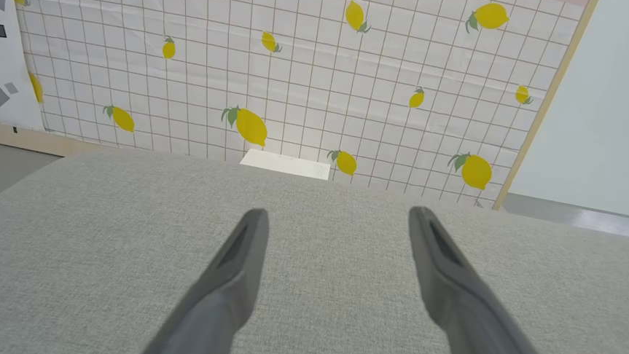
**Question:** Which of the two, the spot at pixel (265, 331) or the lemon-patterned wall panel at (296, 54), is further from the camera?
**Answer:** The lemon-patterned wall panel at (296, 54) is the farther one.

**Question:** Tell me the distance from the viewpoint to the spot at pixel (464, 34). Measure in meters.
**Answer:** Approximately 0.765 meters.

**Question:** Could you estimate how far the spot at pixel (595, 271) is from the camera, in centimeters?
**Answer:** Roughly 32.7 centimeters from the viewpoint.

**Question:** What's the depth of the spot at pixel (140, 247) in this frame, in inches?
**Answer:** The spot at pixel (140, 247) sits about 10.7 inches away.

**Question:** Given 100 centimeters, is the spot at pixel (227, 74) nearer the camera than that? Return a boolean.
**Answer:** true

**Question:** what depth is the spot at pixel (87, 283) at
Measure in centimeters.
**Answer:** Maybe 23.7 centimeters.

